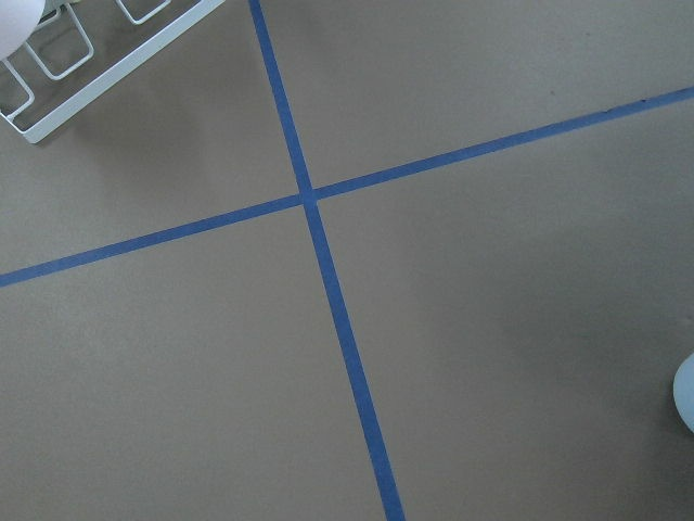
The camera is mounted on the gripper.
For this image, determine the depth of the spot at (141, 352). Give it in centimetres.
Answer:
33.1
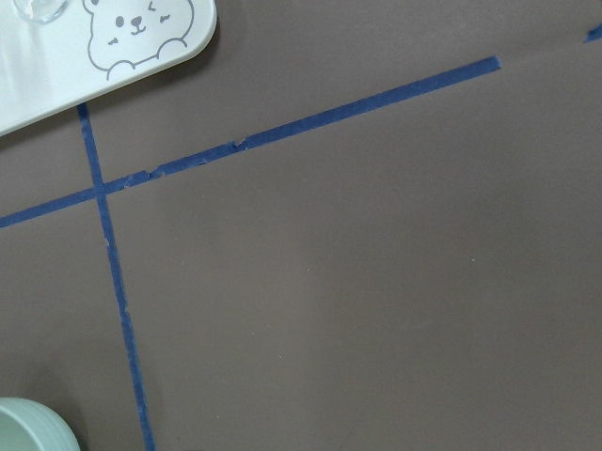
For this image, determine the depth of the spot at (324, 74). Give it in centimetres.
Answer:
32.2
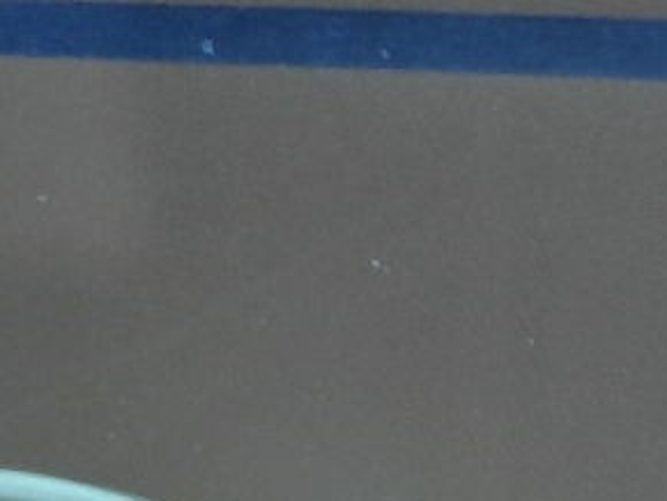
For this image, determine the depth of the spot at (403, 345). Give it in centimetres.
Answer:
17.7
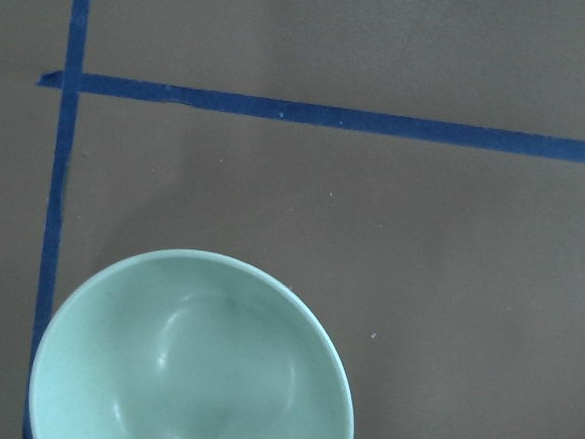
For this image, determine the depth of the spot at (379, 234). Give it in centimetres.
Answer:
23.1
